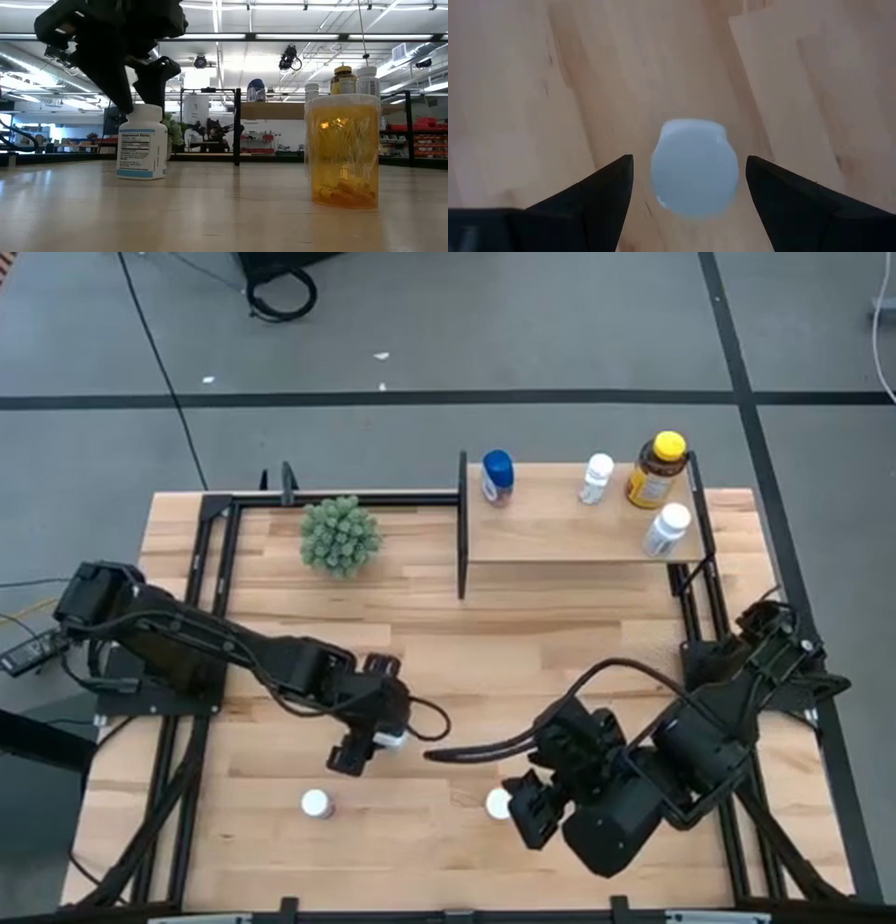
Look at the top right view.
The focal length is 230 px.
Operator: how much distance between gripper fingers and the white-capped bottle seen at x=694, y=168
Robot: 1.0 cm
